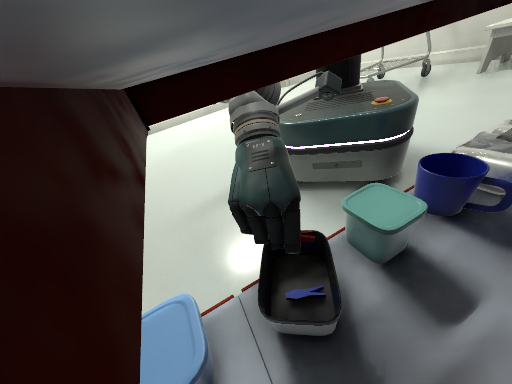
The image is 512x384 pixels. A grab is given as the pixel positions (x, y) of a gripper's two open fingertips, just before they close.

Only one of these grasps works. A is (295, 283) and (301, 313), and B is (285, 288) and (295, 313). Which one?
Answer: A

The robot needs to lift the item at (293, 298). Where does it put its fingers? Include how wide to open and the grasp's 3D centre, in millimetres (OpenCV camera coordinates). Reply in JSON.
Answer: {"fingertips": [[303, 284], [310, 308]], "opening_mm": 33, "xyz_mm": [73, 150, 267]}

